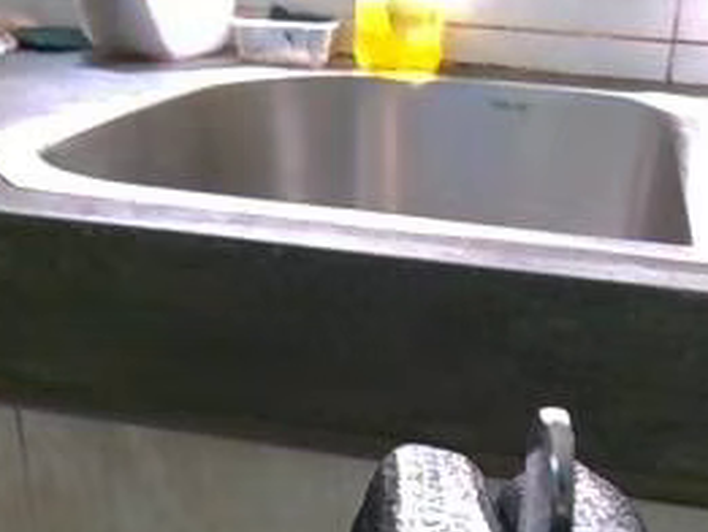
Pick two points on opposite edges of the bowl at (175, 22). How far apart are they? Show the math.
Actual size ≈ 11.3 cm
Opposite edges: (83, 17), (229, 25)
Size in pixels = sqrt((229 - 83)^2 + (25 - 17)^2) = 146 px
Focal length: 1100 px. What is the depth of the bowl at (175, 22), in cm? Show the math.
Distance = focal length * actual size / size in pixels = 1100 * 11.3 / 146 = 85.1 cm
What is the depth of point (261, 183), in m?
0.833
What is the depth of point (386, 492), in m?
0.087
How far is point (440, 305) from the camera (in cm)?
39.8
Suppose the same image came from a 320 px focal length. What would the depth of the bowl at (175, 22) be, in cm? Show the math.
Distance = focal length * actual size / size in pixels = 320 * 11.3 / 146 = 24.8 cm
